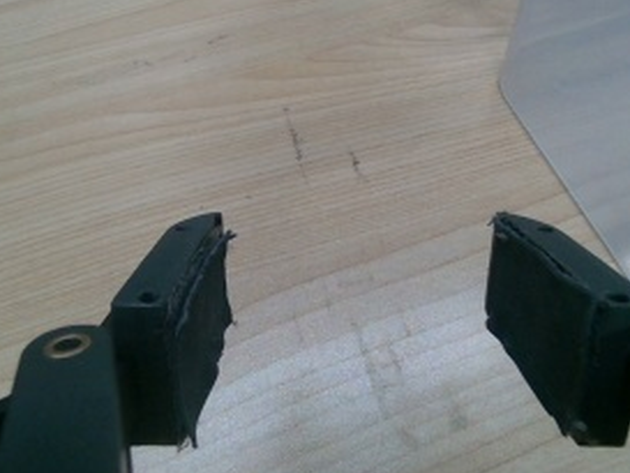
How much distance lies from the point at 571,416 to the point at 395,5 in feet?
0.714

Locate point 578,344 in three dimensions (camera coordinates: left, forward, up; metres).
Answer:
(-0.039, 0.075, -0.016)

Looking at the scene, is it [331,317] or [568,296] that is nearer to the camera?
[568,296]

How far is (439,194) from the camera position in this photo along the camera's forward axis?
19.4cm

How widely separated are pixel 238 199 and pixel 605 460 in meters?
0.150

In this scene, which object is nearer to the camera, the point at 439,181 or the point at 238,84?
the point at 439,181

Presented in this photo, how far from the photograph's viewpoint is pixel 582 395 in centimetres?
7.6

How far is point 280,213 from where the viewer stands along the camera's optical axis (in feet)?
0.642

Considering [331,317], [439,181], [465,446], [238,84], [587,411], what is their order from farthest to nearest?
[238,84]
[439,181]
[331,317]
[465,446]
[587,411]

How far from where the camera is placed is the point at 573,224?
185 mm

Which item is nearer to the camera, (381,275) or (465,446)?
(465,446)

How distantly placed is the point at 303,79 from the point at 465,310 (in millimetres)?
124

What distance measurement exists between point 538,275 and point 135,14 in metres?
0.246

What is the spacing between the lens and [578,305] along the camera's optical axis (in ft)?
0.245

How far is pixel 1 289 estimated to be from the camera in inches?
7.43

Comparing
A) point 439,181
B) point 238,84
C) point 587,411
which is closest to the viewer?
point 587,411

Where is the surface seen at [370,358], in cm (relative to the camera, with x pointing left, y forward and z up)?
(-1.8, 16.8, -4.1)

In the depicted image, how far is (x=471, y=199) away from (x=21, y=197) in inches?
7.25

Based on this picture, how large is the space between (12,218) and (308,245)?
0.123 metres

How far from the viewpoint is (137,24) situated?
25.1 cm

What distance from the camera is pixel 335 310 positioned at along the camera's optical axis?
176 millimetres

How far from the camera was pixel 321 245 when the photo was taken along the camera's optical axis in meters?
0.188

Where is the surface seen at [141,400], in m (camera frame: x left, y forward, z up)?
(0.026, 0.074, -0.024)
